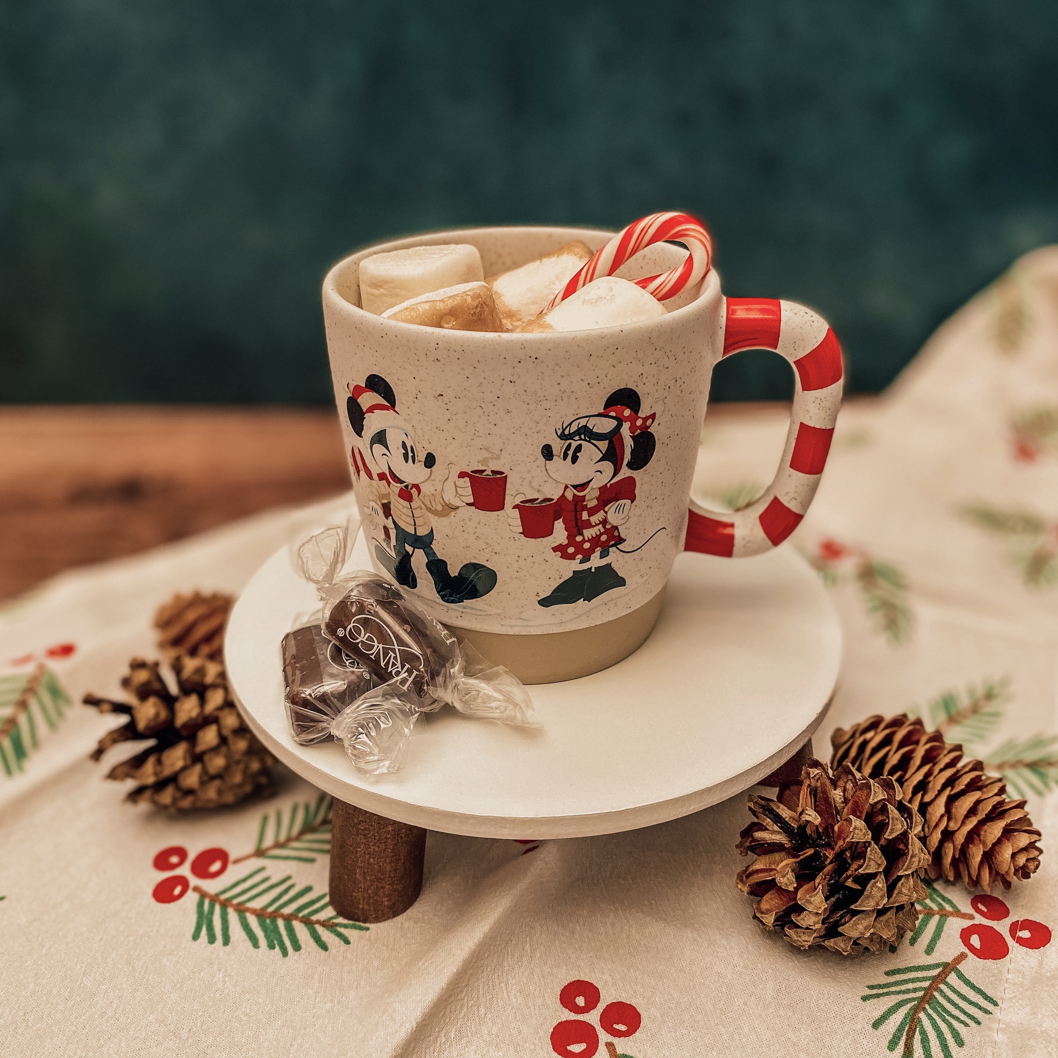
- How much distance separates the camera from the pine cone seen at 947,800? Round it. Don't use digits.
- Thirty-nine centimetres.
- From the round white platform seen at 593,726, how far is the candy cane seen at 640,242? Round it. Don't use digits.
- Thirteen centimetres.
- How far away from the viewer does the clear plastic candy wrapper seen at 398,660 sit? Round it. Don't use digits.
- Thirty-seven centimetres.
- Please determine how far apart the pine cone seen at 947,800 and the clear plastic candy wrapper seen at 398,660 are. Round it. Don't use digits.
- Fifteen centimetres.
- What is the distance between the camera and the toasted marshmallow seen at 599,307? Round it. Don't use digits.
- Thirty-six centimetres.
